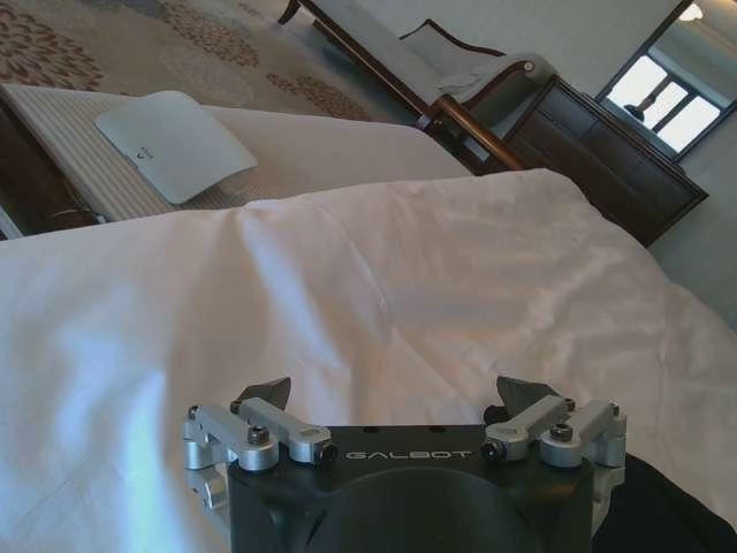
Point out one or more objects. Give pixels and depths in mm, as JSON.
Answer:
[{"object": "shirt", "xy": [679, 520], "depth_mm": 366}]

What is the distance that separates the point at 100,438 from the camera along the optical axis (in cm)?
21.0

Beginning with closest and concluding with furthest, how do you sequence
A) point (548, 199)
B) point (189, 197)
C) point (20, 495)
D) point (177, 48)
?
point (20, 495) < point (189, 197) < point (548, 199) < point (177, 48)

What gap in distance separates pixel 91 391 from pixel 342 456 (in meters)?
0.159

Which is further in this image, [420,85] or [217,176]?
[420,85]

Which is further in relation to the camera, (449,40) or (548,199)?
(449,40)

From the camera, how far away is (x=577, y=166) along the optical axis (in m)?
2.841

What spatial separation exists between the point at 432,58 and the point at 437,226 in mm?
3312

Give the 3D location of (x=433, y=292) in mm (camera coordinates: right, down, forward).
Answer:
(65, 11, 478)

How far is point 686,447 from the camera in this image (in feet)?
1.895

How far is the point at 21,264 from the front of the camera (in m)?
0.241

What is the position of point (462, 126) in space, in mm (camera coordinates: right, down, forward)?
(345, -591, 1724)

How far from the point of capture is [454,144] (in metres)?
3.309

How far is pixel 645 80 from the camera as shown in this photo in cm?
290.7

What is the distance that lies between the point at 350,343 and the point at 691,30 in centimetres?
345.4

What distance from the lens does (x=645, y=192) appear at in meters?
2.685

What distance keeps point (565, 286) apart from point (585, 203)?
811 millimetres

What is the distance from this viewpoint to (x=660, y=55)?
111.81 inches
